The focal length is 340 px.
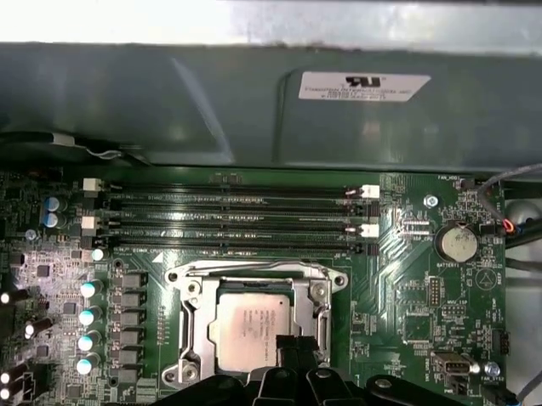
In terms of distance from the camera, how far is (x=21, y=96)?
10.5cm

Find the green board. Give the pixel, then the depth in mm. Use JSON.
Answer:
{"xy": [407, 296], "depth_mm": 190}

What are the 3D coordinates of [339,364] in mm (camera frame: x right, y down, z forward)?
(38, 91, 187)

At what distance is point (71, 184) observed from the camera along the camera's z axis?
0.193 m

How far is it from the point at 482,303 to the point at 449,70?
0.547ft

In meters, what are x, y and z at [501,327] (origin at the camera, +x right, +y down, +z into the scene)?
(0.132, 0.071, 0.189)

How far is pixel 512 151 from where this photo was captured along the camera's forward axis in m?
0.147

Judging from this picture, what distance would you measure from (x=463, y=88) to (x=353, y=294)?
0.134 m

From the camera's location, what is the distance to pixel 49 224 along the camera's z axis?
184 millimetres

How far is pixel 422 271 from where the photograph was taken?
191mm

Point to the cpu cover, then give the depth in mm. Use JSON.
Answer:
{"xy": [202, 333], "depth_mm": 182}

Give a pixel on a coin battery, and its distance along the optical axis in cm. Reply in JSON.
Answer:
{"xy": [457, 244], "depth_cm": 18.6}

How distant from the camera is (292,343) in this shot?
14.0cm

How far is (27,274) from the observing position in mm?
190

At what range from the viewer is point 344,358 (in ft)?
0.615

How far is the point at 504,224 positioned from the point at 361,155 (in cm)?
8.6

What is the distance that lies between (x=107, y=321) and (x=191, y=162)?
0.335 ft
